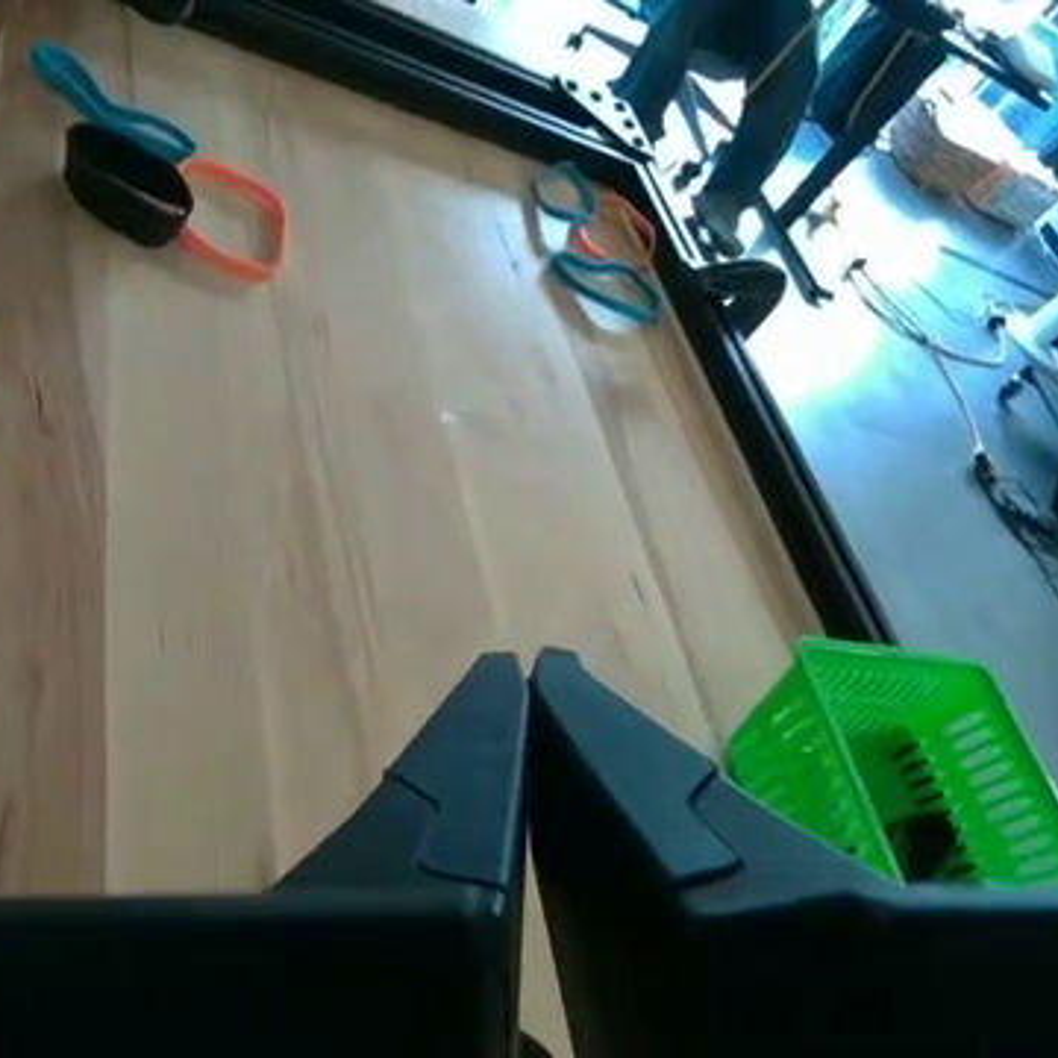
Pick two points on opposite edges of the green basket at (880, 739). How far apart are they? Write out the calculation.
Real span ≈ 11.9 cm
Edge pixels: (735, 738), (1057, 791)
Apparent span = √((1057 - 735)² + (791 - 738)²) = 326 px
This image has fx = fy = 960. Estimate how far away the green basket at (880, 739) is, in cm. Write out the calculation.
Distance from the camera = focal length · real span / apparent span = 960 · 11.9 / 326 = 35.0 cm
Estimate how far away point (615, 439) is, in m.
0.446
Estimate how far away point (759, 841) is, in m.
0.063
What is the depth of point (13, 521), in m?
0.272
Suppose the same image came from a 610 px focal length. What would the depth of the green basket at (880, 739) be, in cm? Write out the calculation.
Distance from the camera = focal length · real span / apparent span = 610 · 11.9 / 326 = 22.3 cm
